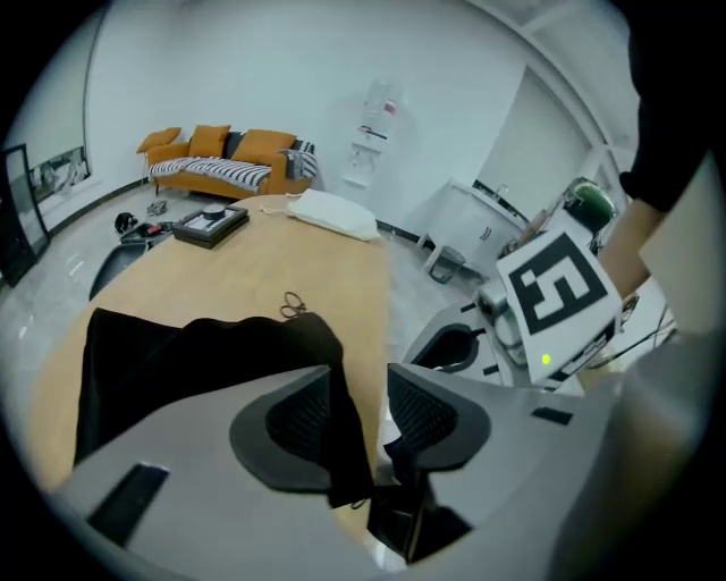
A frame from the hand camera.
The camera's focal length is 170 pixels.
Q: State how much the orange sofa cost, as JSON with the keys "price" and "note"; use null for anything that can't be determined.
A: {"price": null, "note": "The photo doesn't show what the sofa cost."}
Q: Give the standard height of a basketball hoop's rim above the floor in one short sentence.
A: A standard basketball rim is 10 feet (about 3.05 metres) above the floor.
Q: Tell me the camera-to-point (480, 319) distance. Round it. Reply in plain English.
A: It's about 14 centimetres away.
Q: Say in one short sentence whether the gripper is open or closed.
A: The gripper is open, with a gap between its two jaws.
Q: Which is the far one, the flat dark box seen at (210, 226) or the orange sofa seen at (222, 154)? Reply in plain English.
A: The orange sofa, by depth.
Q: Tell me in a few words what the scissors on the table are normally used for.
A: Cutting things such as paper or fabric.
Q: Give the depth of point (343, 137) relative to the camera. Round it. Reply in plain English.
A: Close to 130 centimetres.
